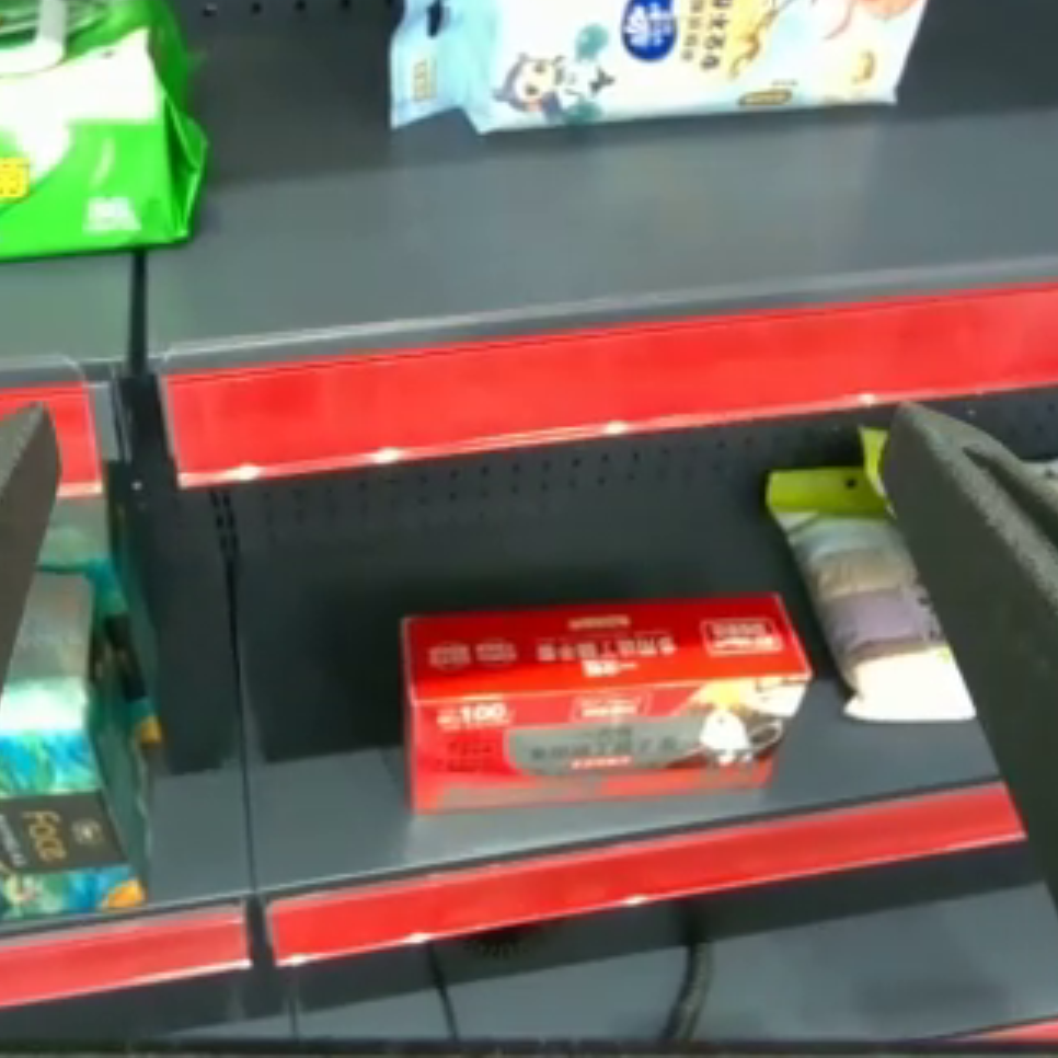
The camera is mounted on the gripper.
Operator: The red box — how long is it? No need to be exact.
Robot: From one end to the other, the red box is roughly 23 centimetres.
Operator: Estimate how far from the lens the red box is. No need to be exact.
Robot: The estimated depth of the red box from the camera is 63 centimetres.
